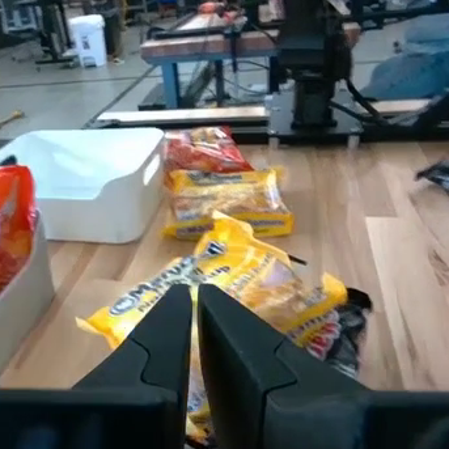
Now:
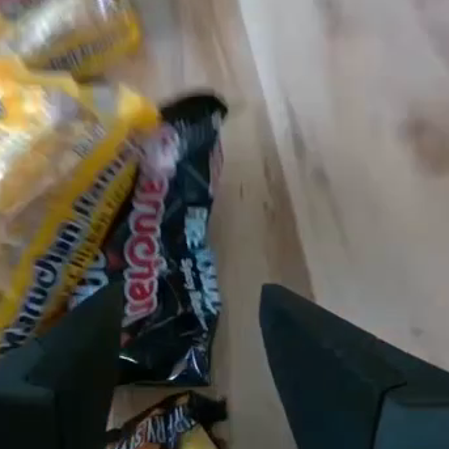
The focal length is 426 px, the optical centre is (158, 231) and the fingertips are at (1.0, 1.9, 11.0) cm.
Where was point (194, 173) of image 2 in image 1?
[349, 342]
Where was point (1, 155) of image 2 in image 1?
[234, 282]
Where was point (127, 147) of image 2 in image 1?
[329, 310]
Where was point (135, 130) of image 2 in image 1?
[337, 303]
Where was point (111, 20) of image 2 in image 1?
[277, 211]
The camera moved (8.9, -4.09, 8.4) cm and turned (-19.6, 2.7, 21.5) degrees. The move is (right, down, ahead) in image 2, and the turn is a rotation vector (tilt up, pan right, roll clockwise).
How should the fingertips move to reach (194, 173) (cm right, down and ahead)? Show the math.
In image 1: (349, 342)
Lens distortion: small
Corrected for the turn = (349, 342) rotated by (19.6, -2.7, -21.5) degrees = (325, 124)
Parallax in x = 325 - 194 = 131 px
Pixels from centre = 325 - 158 = 167 px
Depth = (focal length * move right - pixels from centre * move ahead) / parallax = (426 * 8.9 - 167 * 8.4) / 131 = (3791.4 - 1402.8) / 131 = 2388.6 / 131 = 18.2 cm
Right of the camera = (x - centre x) * depth / focal length = (194 - 158) * 18.2 / 426 = 1.5 cm
Down from the camera = (y - centre y) * depth / focal length = (173 - 231) * 18.2 / 426 = -2.5 cm
Offset = (right, down, depth) - fingertips = (1.5, -2.5, 18.2) - (1.0, 1.9, 11.0) = (0.5, -4.4, 7.2) cm
Would closing now pinch that exact spot? no
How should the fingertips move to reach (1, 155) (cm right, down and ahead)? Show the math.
In image 1: (234, 282)
Lens distortion: small
Corrected for the turn = (234, 282) rotated by (19.6, -2.7, -21.5) degrees = (202, 109)
Parallax in x = 202 - 1 = 201 px
Pixels from centre = 202 - 158 = 44 px
Depth = (focal length * move right - pixels from centre * move ahead) / parallax = (426 * 8.9 - 44 * 8.4) / 201 = (3791.4 - 369.6) / 201 = 3421.8 / 201 = 17.0 cm
Right of the camera = (x - centre x) * depth / focal length = (1 - 158) * 17.0 / 426 = -6.3 cm
Down from the camera = (y - centre y) * depth / focal length = (155 - 231) * 17.0 / 426 = -3.0 cm
Offset = (right, down, depth) - fingertips = (-6.3, -3.0, 17.0) - (1.0, 1.9, 11.0) = (-7.3, -4.9, 6.0) cm
Would closing now pinch that exact spot? no
